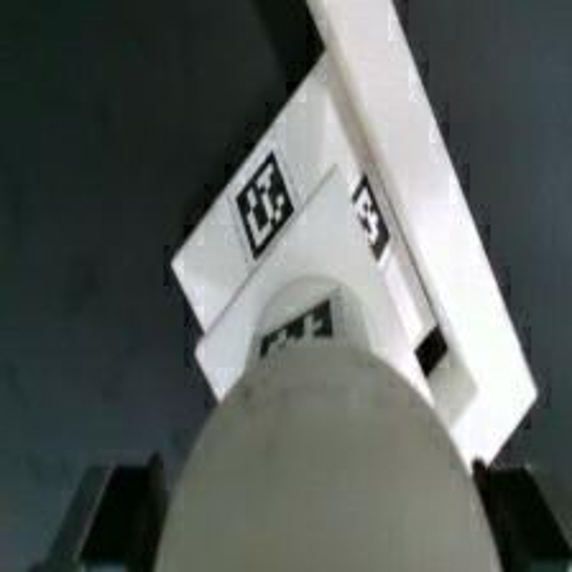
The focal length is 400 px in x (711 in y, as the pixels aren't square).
Question: Depth of the spot at (x=409, y=302) from the viewer in centimeters?
Answer: 18.2 centimeters

Question: distance camera the spot at (x=82, y=167)
Use centimeters.
Answer: 17.9 centimeters

Question: Where along the depth axis is the spot at (x=47, y=182), counting from the camera in centimeters?
Answer: 17.9 centimeters

Question: Is the camera more than 50 centimeters away from the spot at (x=494, y=264)? Answer yes or no.
Answer: no

Question: Does the spot at (x=251, y=287) lie beyond 7 centimeters of the camera? Answer yes or no.
Answer: yes

Question: How far away does the spot at (x=346, y=228) sit from the point where this was shot in centimeters?
Answer: 12.7 centimeters

Question: Now find how far the spot at (x=346, y=228) is from the spot at (x=494, y=264). Use centimeters.
Answer: 10.9 centimeters

